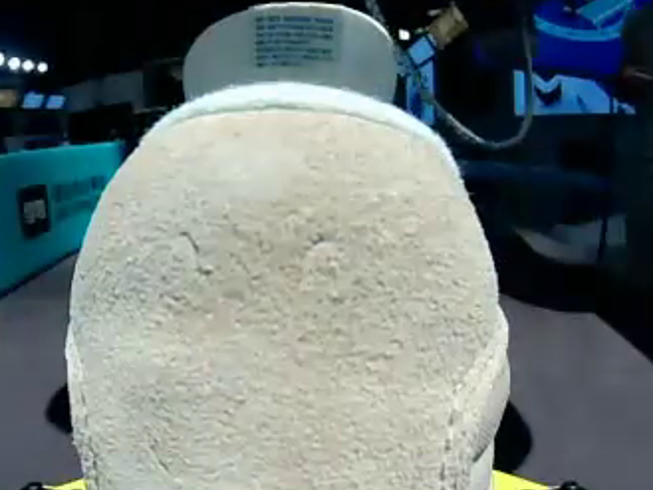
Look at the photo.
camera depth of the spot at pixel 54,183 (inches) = 16.8
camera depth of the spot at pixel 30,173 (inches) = 14.9
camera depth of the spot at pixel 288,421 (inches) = 1.9
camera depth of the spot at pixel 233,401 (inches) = 1.9
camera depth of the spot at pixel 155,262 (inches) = 2.1
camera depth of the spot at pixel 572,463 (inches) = 5.3
